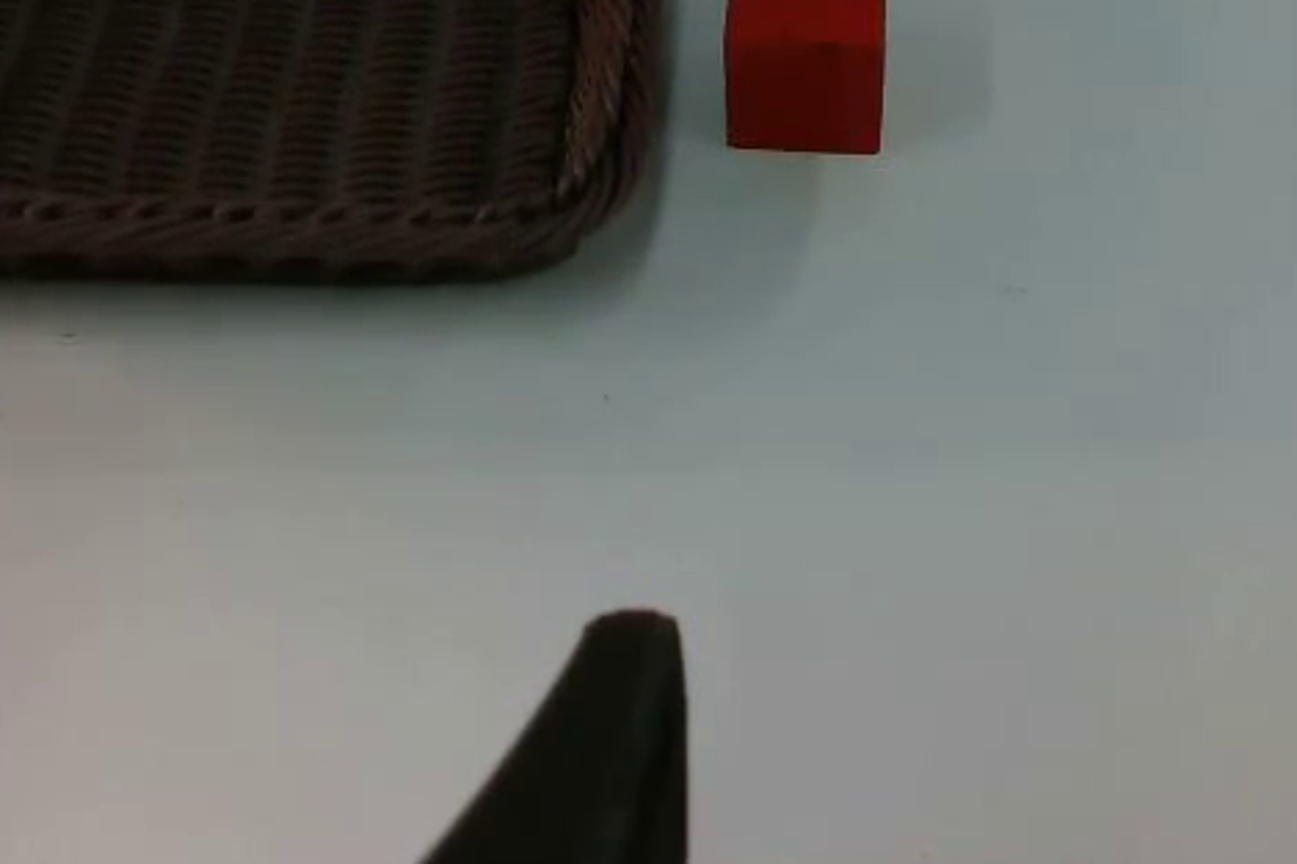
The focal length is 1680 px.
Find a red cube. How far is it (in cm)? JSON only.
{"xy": [807, 42], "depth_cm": 48.8}
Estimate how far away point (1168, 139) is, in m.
0.524
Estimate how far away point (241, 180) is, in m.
0.504
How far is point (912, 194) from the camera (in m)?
0.512
